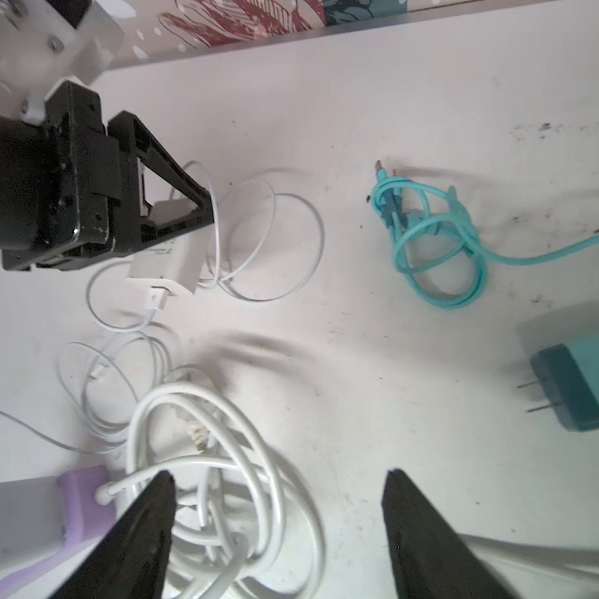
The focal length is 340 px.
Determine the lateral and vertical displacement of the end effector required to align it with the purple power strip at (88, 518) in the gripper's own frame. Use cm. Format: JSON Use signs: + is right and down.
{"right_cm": -14.1, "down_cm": 16.3}
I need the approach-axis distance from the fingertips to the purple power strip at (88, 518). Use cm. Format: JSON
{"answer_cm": 9.1}
